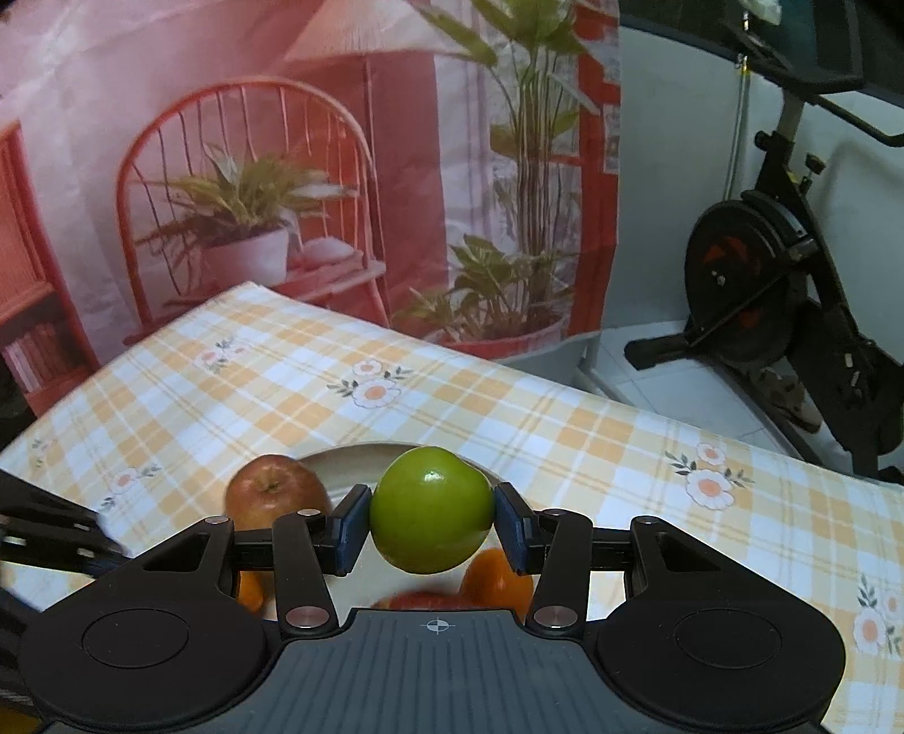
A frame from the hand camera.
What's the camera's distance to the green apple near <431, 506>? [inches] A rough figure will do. Approx. 5 in
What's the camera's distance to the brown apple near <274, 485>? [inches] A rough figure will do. Approx. 8 in
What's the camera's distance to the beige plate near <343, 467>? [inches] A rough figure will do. Approx. 10 in
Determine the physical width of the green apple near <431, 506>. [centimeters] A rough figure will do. Approx. 4 cm
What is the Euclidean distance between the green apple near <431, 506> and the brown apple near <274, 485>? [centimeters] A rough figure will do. Approx. 11 cm
